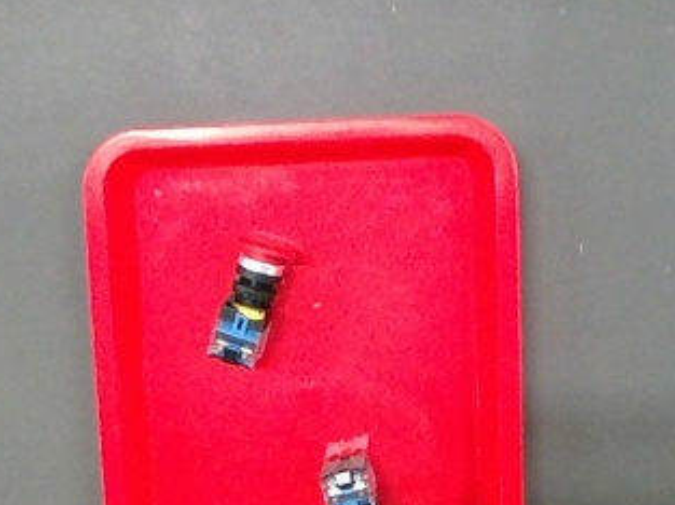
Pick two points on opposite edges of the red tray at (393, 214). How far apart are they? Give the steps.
True size ≈ 26.7 cm
Edge pixels: (98, 395), (520, 379)
Apparent size = sqrt((520 - 98)^2 + (395 - 379)^2) = 422 px
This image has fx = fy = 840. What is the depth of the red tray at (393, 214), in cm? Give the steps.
Distance from the camera = focal length * true size / apparent size = 840 * 26.7 / 422 = 53.1 cm
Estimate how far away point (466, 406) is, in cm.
53.3
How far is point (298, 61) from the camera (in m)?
0.525
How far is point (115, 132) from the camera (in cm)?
54.1
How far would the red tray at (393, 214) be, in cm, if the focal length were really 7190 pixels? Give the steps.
Distance from the camera = focal length * true size / apparent size = 7190 * 26.7 / 422 = 454.9 cm
